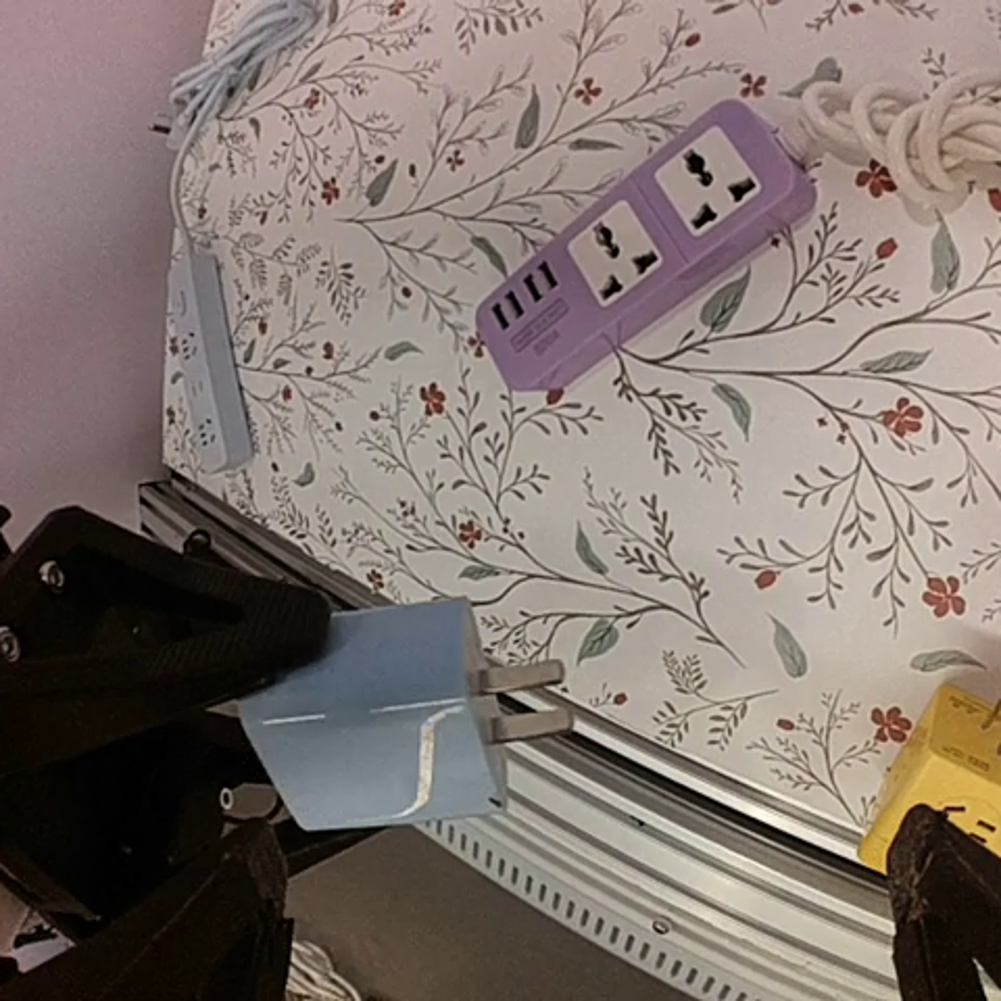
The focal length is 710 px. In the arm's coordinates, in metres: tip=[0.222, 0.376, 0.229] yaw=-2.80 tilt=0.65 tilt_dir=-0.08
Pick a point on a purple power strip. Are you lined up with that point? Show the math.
Purple power strip: pixel (649, 240)
Where the gripper would land if lowered straight down: (889, 539)
Error right in the picture ~ -0.090 m
Error up in the picture ~ 0.119 m
Picture right, in the arm's axes = (cos(yaw), sin(yaw)) = (cos(-2.80), sin(-2.80)) = (-0.942, -0.335)
Picture up, in the arm's axes = (-sin(yaw), cos(yaw)) = (0.335, -0.942)
Move = error right * picture right + error up * picture up = -0.090 * (-0.942, -0.335) + 0.119 * (0.335, -0.942) = (0.125, -0.082) m
New position = tip + move = (0.222, 0.376) + (0.125, -0.082) = (0.347, 0.294) m
Length of the move = sqrt(0.125**2 + (-0.082)**2) = 0.149 m
Lined up (within 0.02 m)? 0.149 >= 0.02, so no
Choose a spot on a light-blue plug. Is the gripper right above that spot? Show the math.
Light-blue plug: pixel (378, 730)
Where the gripper would land if lowered straight down: (889, 539)
Error right in the picture ~ -0.040 m
Error up in the picture ~ 0.011 m (measured in the arm's xy plane; from this camera angle, the point appears below the landing spot)
Picture right, in the arm's axes = (cos(yaw), sin(yaw)) = (cos(-2.80), sin(-2.80)) = (-0.942, -0.335)
Picture up, in the arm's axes = (-sin(yaw), cos(yaw)) = (0.335, -0.942)
Move = error right * picture right + error up * picture up = -0.040 * (-0.942, -0.335) + 0.011 * (0.335, -0.942) = (0.041, 0.003) m
New position = tip + move = (0.222, 0.376) + (0.041, 0.003) = (0.263, 0.379) m
Length of the move = sqrt(0.041**2 + 0.003**2) = 0.041 m
Lined up (within 0.02 m)? 0.041 >= 0.02, so no
